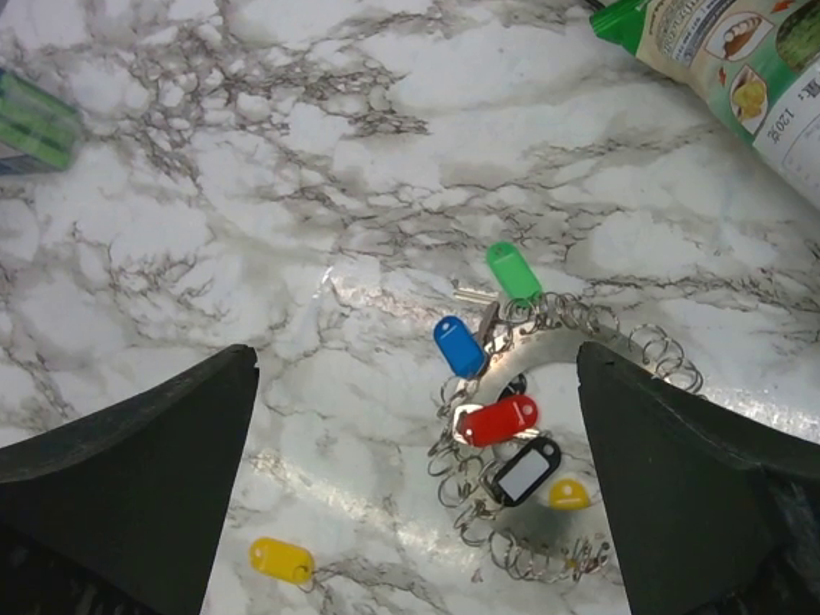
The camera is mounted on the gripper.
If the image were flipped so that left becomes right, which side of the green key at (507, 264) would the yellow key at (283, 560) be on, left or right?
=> right
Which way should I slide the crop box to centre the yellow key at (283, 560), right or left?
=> left
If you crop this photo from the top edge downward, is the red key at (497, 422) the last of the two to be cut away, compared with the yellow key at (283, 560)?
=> no
